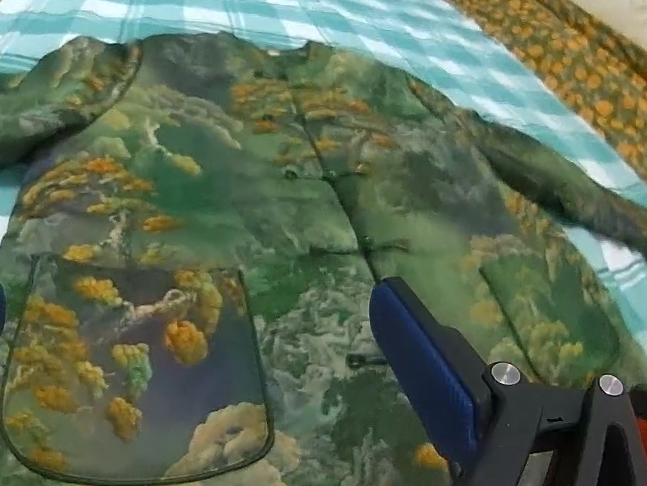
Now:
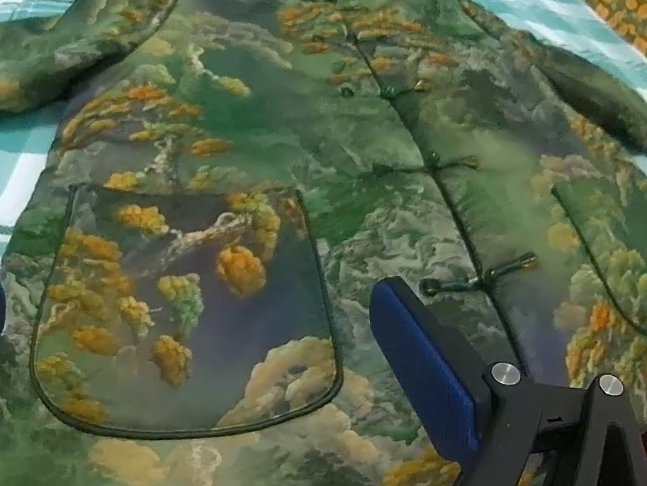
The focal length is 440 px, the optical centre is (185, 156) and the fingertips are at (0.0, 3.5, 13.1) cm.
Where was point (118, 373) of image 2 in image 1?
[77, 429]
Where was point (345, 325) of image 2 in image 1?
[277, 393]
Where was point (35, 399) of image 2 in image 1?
[5, 449]
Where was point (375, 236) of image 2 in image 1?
[307, 314]
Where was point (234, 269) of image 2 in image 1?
[179, 341]
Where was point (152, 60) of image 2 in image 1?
[110, 133]
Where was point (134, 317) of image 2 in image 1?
[90, 380]
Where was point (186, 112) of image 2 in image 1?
[139, 187]
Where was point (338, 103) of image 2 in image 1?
[282, 185]
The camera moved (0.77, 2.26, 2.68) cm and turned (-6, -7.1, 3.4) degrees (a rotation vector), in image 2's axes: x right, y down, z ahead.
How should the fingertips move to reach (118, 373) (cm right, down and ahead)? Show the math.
Same point in image 1: (77, 429)
Lens distortion: too large to triangulate
Depth ≈ 17.8 cm
Right of the camera ≈ -3.0 cm
Down from the camera ≈ 9.7 cm
From the fingertips = (right, down, depth) - fingertips = (-3.0, 9.7, 17.8) - (0.0, 3.5, 13.1) = (-3.0, 6.2, 4.7) cm
Would the fingertips close on that exact spot? no
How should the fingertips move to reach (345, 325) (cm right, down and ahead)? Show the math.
Same point in image 1: (277, 393)
Lens distortion: too large to triangulate
Depth ≈ 19.0 cm
Right of the camera ≈ 7.7 cm
Down from the camera ≈ 8.1 cm
From the fingertips = (right, down, depth) - fingertips = (7.7, 8.1, 19.0) - (0.0, 3.5, 13.1) = (7.7, 4.6, 5.9) cm
Would the fingertips close on that exact spot? no
